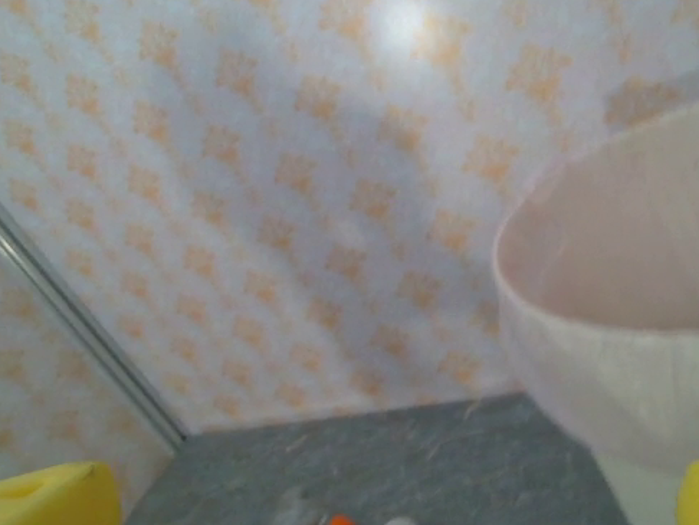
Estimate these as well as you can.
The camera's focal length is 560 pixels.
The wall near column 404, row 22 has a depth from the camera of 51.6 centimetres.
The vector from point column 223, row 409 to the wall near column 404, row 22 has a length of 69.0 centimetres.
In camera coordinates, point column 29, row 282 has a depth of 90.1 centimetres.
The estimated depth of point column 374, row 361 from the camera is 76.3 centimetres.
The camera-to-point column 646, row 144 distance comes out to 40.4 centimetres.
